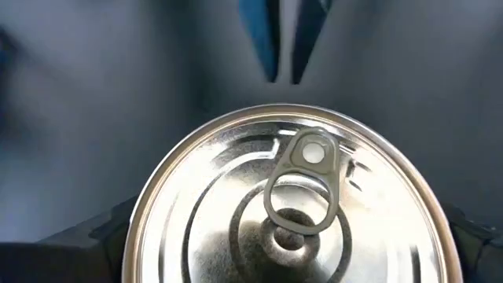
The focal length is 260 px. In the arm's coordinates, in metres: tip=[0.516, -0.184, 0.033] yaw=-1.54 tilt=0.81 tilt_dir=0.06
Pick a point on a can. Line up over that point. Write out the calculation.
Can: pixel (291, 205)
Going straight down, the gripper lands at: (277, 188)
Error right in the image ≈ 0.003 m
Error up in the image ≈ -0.014 m
Image right, in the arm's axes = (cos(yaw), sin(yaw)) = (cos(-1.54), sin(-1.54)) = (0.031, -1.000)
Image up, in the arm's axes = (-sin(yaw), cos(yaw)) = (1.000, 0.031)
Move = error right × image right + error up × image up = 0.003 × (0.031, -1.000) + (-0.014) × (1.000, 0.031) = (-0.014, -0.003) m
Target = tip + move = (0.516, -0.184) + (-0.014, -0.003) = (0.502, -0.187) m
Distance to move = √((-0.014)² + (-0.003)²) = 0.014 m
Lined up to begin with (within 0.02 m)? 0.014 < 0.02, so yes
